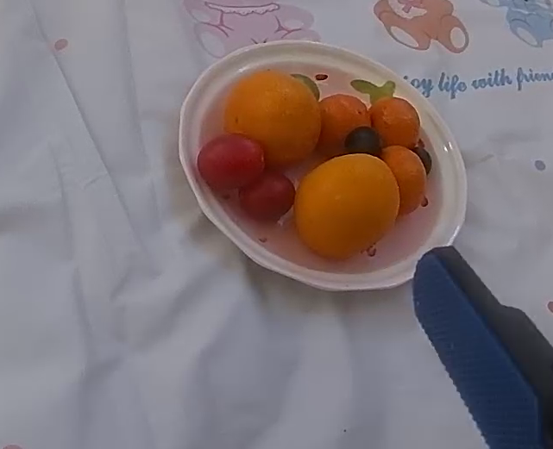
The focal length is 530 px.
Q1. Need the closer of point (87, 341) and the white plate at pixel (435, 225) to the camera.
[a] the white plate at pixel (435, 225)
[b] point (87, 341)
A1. b

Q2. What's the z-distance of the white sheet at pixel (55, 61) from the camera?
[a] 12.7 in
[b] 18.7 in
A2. a

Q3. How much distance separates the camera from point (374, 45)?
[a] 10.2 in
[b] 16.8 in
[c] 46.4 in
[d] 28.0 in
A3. b

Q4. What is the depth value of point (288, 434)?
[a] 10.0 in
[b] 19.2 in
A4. a

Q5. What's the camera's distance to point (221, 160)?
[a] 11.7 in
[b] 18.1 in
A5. a

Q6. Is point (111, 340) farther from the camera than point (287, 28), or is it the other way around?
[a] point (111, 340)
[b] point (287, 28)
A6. b

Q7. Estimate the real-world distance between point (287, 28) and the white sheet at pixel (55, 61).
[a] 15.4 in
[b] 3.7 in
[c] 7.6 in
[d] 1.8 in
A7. c

